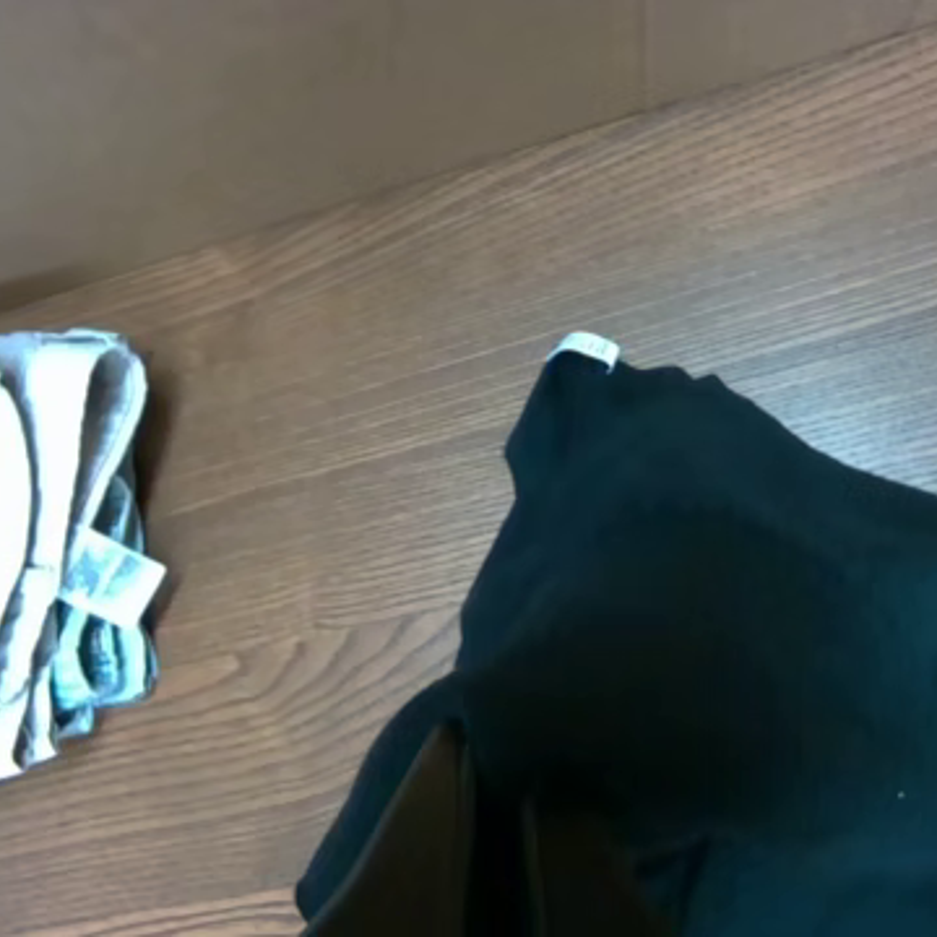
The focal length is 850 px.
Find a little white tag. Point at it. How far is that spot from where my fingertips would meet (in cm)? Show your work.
Where the fingertips would meet: pixel (499, 771), depth ≈ 9.5 cm
Little white tag: pixel (115, 576), depth ≈ 43.5 cm
Forward = object depth − fingertip depth = 43.5 − 9.5 = 34.0 cm
Right of the fingertips ≈ -20.1 cm
Down from the fingertips ≈ 2.0 cm
Straight-line distance = √(forward² + right² + down²) = √(34.0² + (-20.1)² + 2.0²) = 39.5 cm
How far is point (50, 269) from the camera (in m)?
0.51
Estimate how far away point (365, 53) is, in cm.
38.8
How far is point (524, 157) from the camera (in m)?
0.49
